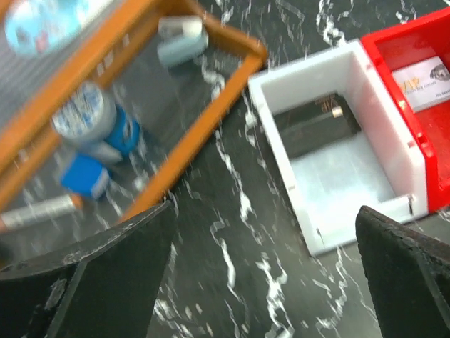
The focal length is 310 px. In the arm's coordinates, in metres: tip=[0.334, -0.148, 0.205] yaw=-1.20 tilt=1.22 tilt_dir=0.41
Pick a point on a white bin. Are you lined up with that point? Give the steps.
White bin: at (364, 171)
Where the gripper would land if it went straight down: (282, 250)
Offset right in the image ≈ 0.093 m
Offset up in the image ≈ 0.085 m
Image right, in the arm's axes = (cos(yaw), sin(yaw)) = (cos(-1.20), sin(-1.20)) = (0.362, -0.932)
Image up, in the arm's axes = (-sin(yaw), cos(yaw)) = (0.932, 0.362)
Move = offset right · image right + offset up · image up = 0.093 · (0.362, -0.932) + 0.085 · (0.932, 0.362) = (0.113, -0.056) m
Target = tip + move = (0.334, -0.148) + (0.113, -0.056) = (0.447, -0.204) m
Length of the move = √(0.113² + (-0.056)²) = 0.126 m
Lined up (within 0.02 m)? 0.126 ≥ 0.02, so no
